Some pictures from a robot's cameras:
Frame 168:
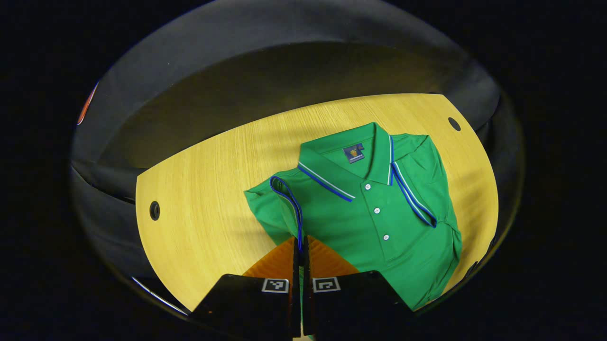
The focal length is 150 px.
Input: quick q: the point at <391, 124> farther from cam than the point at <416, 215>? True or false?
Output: true
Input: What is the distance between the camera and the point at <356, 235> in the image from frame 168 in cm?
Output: 18.7
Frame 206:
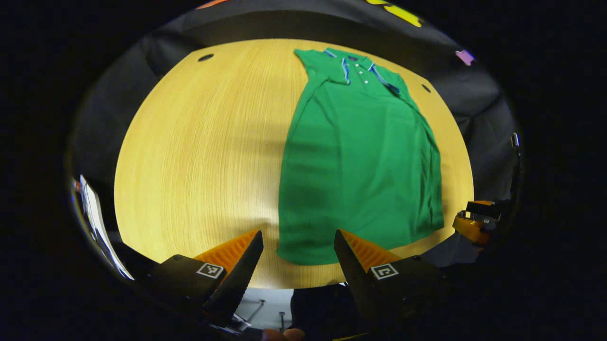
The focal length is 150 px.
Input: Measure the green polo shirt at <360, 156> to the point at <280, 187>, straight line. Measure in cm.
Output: 13.8
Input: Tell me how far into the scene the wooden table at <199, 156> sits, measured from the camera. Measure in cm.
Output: 19.9
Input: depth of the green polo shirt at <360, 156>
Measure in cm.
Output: 23.1
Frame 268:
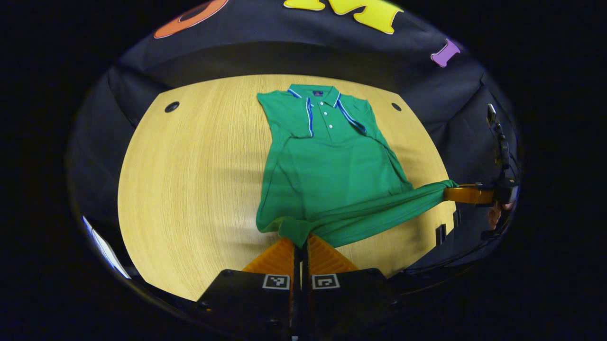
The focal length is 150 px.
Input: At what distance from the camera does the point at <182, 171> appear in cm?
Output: 25.2
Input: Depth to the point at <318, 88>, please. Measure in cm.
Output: 42.0
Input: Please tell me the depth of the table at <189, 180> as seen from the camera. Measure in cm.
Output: 24.9
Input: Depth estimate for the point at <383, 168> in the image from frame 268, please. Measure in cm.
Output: 33.1
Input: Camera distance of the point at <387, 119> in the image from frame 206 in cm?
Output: 26.1
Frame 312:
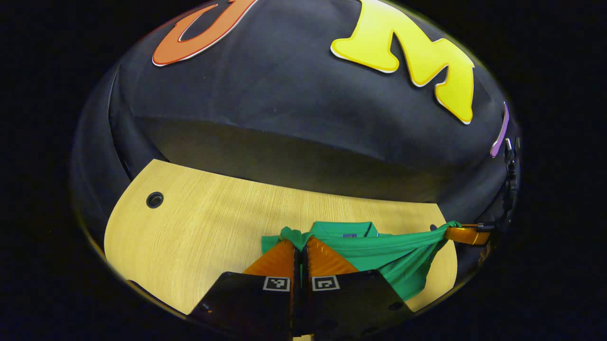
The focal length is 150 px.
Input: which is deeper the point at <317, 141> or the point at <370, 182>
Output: point at <370, 182>
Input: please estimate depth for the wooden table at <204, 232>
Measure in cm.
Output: 23.0
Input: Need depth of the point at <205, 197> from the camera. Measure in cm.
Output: 29.2
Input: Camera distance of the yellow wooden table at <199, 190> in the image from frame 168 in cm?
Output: 23.9
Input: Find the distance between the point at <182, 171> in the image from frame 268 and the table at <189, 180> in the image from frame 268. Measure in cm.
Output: 3.3
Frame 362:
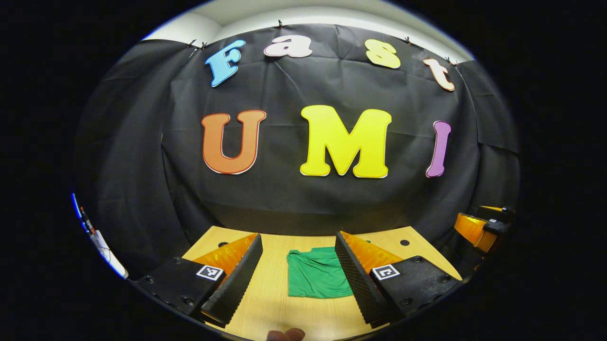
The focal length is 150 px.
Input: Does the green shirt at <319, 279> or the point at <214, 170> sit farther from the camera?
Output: point at <214, 170>
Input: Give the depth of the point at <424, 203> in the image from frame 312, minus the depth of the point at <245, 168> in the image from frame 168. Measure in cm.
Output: 16.4
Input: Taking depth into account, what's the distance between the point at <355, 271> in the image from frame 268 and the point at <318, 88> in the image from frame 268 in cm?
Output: 52.1
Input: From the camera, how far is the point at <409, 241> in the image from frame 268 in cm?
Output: 27.3
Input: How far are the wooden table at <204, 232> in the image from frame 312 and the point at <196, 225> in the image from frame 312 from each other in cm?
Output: 2.5
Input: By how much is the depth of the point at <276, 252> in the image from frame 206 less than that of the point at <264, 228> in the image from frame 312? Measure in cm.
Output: 8.9
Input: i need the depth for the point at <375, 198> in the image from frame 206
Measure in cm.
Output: 21.6
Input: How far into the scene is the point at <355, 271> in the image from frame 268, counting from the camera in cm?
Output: 7.0
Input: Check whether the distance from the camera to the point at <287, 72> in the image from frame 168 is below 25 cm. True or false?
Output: true
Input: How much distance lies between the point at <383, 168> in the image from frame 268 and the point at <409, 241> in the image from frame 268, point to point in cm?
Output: 22.5
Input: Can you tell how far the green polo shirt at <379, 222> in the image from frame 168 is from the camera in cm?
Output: 18.9
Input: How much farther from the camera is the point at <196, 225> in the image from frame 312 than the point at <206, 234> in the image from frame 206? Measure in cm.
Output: 6.0
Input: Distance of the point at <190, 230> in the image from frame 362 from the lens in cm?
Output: 62.2
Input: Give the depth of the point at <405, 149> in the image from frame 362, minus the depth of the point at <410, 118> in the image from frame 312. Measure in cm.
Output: 30.0
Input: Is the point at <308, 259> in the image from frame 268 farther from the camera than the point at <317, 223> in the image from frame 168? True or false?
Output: false
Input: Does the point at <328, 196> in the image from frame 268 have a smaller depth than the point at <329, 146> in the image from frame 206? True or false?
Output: false
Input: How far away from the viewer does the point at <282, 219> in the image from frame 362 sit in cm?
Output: 60.0
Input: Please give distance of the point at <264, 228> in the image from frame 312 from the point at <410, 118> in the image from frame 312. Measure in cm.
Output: 35.1
